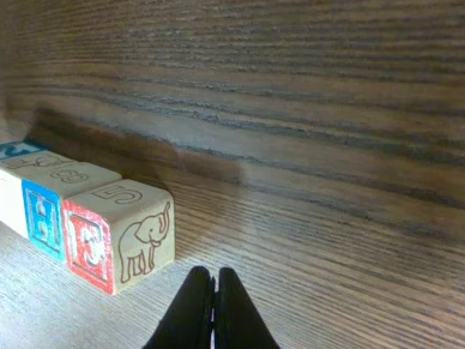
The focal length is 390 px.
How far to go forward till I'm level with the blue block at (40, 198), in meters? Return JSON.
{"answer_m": 0.060}
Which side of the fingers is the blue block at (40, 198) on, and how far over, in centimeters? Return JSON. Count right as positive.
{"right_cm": -6.9}
